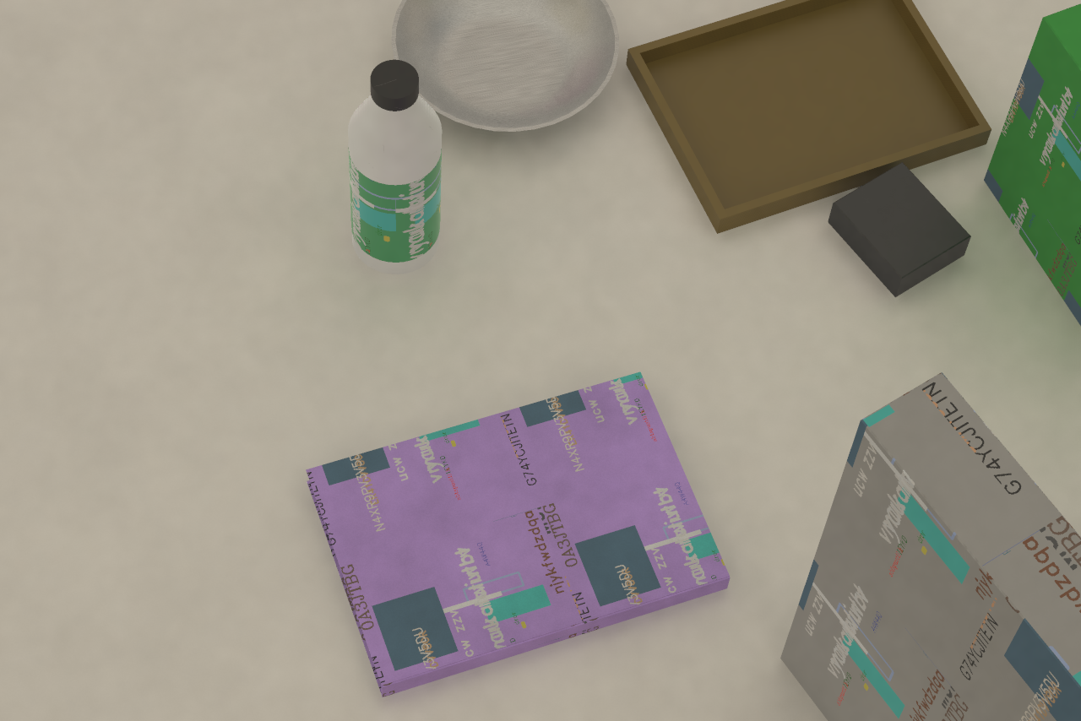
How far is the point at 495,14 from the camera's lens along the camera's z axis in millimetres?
1734

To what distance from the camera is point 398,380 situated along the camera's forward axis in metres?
1.583

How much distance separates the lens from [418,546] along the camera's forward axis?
1.504 meters

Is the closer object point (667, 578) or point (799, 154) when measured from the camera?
point (667, 578)

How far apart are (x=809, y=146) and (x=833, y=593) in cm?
42.6

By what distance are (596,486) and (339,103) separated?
13.96 inches

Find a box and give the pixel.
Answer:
[899,229]

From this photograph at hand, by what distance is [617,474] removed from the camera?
153.7cm

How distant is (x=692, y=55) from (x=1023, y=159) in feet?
0.837

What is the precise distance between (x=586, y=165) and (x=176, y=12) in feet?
1.044

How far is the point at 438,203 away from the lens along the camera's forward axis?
5.211ft

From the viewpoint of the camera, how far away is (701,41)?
5.661 feet

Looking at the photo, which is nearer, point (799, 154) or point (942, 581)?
point (942, 581)

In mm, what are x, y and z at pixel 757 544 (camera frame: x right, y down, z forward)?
(139, 117, 1535)

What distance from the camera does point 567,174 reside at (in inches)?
65.83

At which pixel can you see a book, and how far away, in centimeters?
[514, 532], 151.3 centimeters

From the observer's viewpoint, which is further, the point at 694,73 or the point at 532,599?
the point at 694,73

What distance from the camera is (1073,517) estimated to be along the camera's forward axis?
1555 millimetres

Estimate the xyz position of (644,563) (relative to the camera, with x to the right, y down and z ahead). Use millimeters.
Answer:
(65, 127, 1506)
